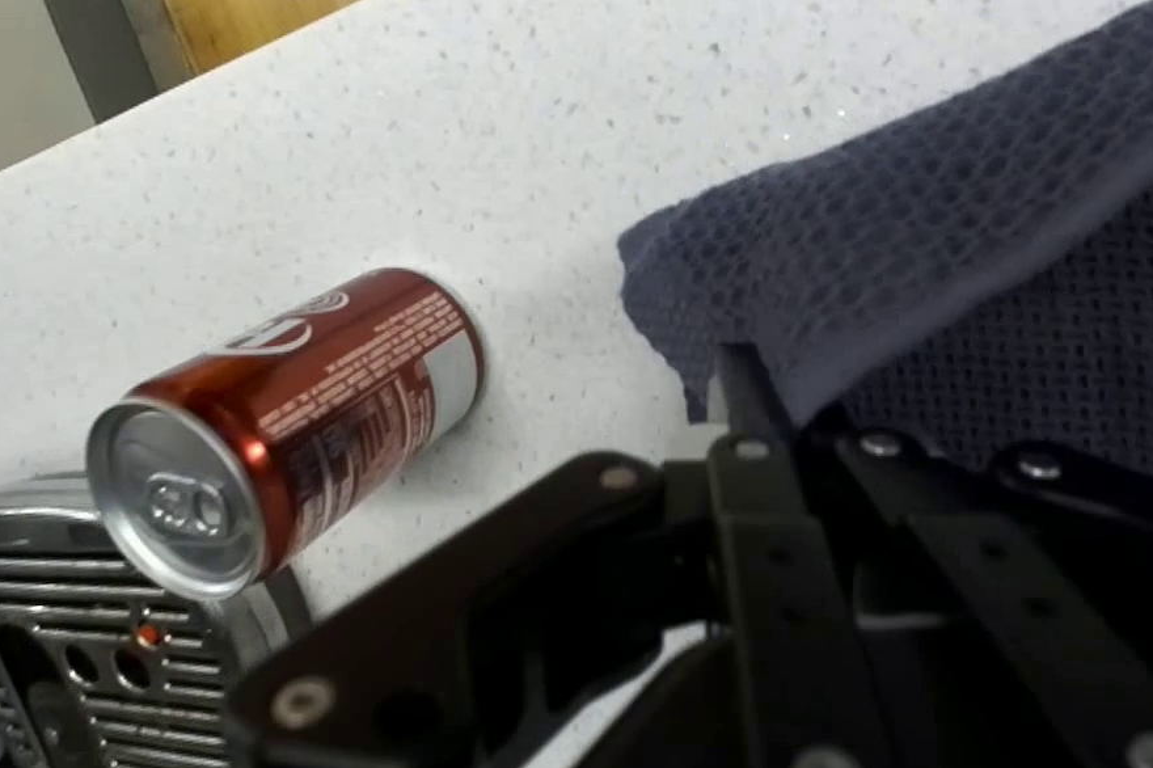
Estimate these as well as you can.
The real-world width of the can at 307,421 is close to 5.2 cm.
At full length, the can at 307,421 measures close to 11.2 cm.
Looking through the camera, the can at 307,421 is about 23.2 cm away.
